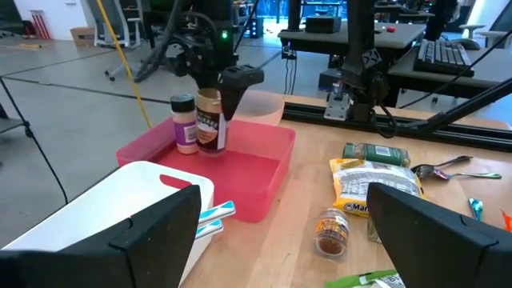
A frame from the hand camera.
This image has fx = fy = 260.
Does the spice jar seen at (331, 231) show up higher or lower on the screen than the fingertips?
lower
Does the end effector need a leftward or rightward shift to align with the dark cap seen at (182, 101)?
left
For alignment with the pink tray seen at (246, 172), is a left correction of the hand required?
yes
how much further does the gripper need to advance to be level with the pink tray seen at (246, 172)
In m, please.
~0.331 m
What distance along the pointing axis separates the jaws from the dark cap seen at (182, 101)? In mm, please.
~373 mm
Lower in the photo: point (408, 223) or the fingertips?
point (408, 223)
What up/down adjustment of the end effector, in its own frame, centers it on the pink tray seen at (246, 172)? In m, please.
down 0.150 m
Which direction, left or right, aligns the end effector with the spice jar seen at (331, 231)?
right
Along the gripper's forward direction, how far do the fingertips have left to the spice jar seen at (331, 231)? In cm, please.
~15.8 cm
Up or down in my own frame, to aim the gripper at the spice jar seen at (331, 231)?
down
